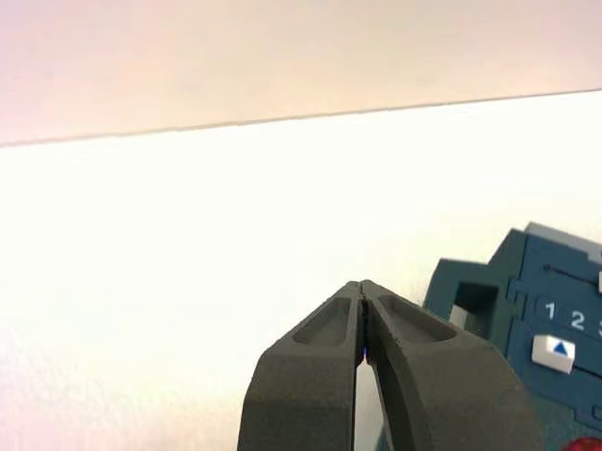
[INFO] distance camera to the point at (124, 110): 40 cm.
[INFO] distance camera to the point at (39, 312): 33 cm.
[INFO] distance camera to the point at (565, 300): 22 cm.
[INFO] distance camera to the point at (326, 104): 42 cm.
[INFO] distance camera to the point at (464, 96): 43 cm.
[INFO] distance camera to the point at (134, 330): 31 cm.
